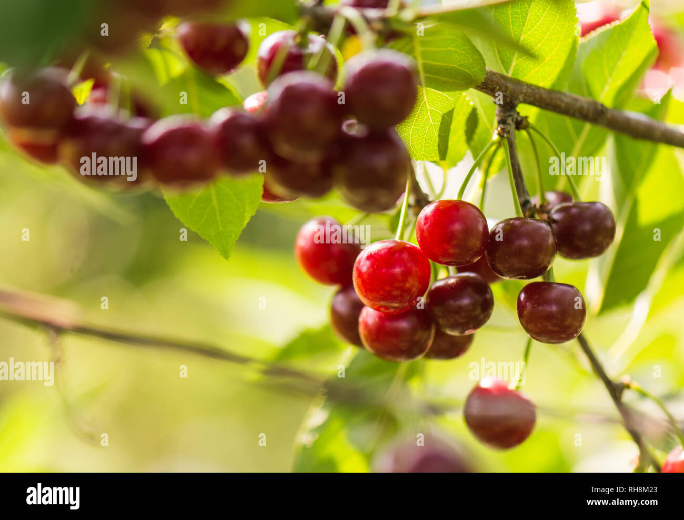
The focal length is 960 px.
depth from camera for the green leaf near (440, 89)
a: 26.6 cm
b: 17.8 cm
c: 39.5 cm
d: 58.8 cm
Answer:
a: 26.6 cm
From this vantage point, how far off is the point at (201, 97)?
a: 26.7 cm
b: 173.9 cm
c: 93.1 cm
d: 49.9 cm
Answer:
a: 26.7 cm
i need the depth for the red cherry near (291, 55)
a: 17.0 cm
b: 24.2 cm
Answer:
b: 24.2 cm
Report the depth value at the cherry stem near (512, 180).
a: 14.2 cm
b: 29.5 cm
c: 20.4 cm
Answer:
b: 29.5 cm
